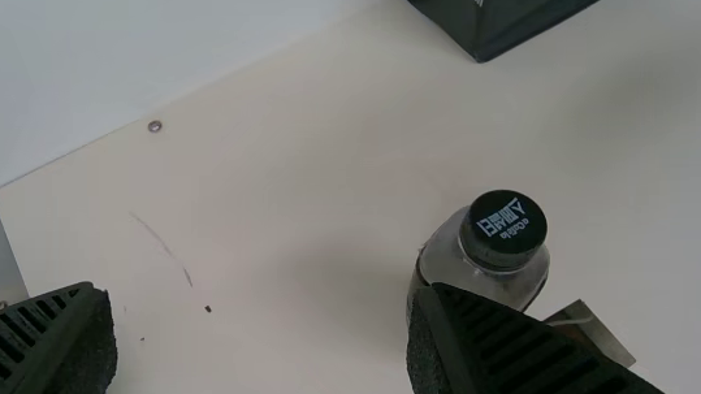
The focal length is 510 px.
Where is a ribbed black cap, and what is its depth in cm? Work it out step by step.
Location: (505, 225)
Endpoints: (467, 212), (538, 248)
Size in pixels = sqrt((538 - 467)^2 + (248 - 212)^2) = 80 px
True size ≈ 3.7 cm
Distance = focal length * true size / size in pixels = 510 * 3.7 / 80 = 23.6 cm
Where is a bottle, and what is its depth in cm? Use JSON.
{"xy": [487, 251], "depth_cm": 24.7}
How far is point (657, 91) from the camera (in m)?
0.486
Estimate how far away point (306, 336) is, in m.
0.405
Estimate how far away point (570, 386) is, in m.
0.083
